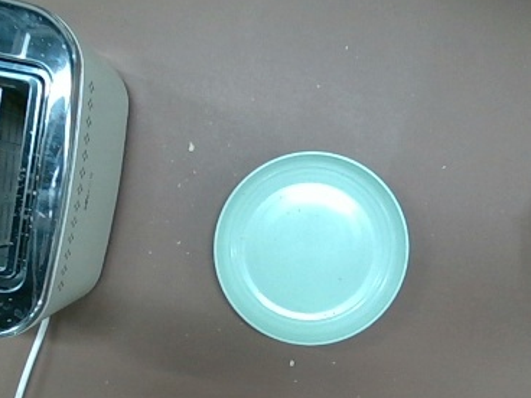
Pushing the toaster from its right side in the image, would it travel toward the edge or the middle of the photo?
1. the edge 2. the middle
1

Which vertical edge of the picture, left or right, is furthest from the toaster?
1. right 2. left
1

